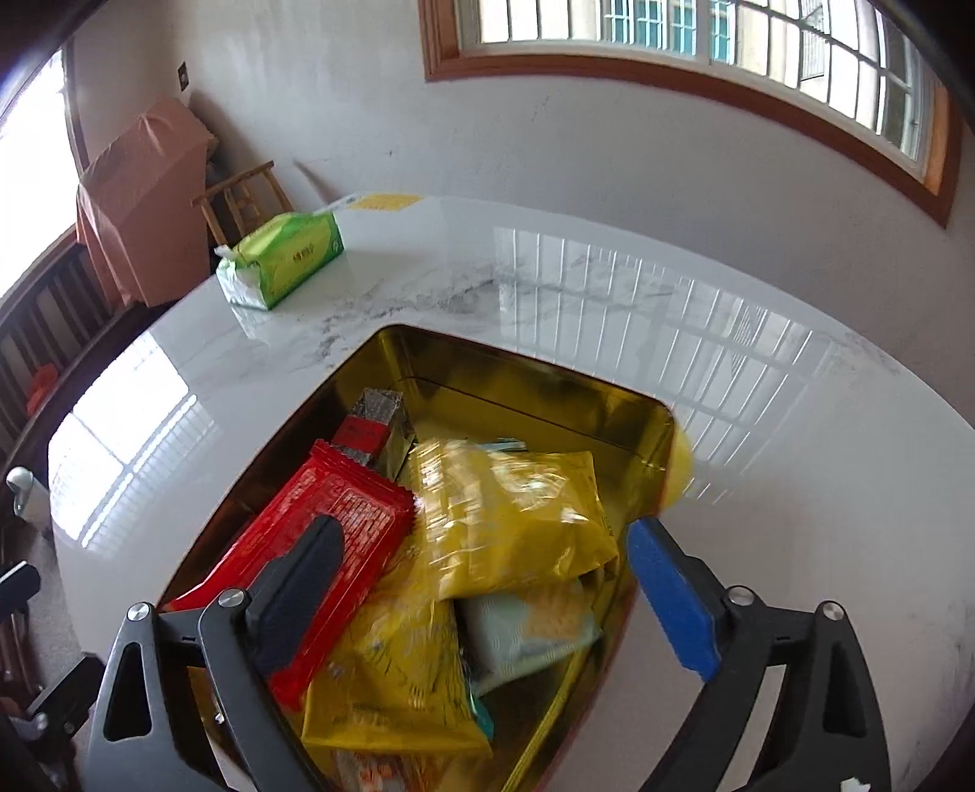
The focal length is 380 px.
Taking the tin near (529, 378) as the starting point, is the gold snack pouch up or down in the frame?
down
With an aperture of 200 millimetres, is the gripper wide enough for the gold snack pouch? (Y/N)
Y
